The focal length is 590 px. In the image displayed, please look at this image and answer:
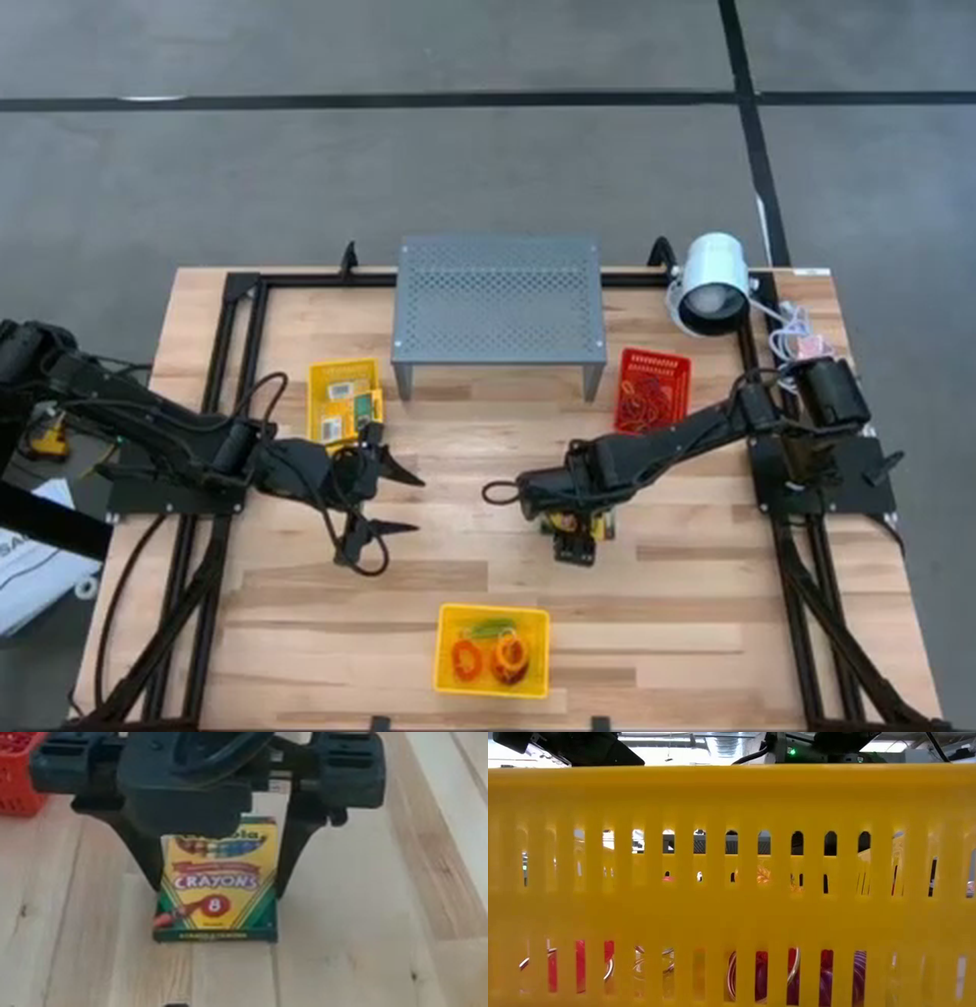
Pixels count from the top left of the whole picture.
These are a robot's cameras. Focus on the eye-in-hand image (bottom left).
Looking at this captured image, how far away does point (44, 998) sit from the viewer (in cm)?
31.7

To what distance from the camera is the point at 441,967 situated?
320mm

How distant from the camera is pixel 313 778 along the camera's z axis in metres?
0.30

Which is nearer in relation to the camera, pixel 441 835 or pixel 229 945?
pixel 229 945

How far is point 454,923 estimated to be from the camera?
344 millimetres

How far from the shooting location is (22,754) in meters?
0.40

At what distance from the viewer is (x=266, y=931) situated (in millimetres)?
338

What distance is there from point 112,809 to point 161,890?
62mm

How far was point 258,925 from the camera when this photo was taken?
13.38 inches

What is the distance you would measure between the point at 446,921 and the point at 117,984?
19.3 cm

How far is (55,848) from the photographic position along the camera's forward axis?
41.2 centimetres

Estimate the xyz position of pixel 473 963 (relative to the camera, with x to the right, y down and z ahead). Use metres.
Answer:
(0.130, 0.053, 0.320)

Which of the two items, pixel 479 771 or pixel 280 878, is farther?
pixel 479 771

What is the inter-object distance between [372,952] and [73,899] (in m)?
0.18

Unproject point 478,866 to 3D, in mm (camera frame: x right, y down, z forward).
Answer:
(155, -2, 381)

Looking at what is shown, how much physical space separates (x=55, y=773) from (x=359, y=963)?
0.19 meters

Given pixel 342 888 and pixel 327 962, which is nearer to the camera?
pixel 327 962
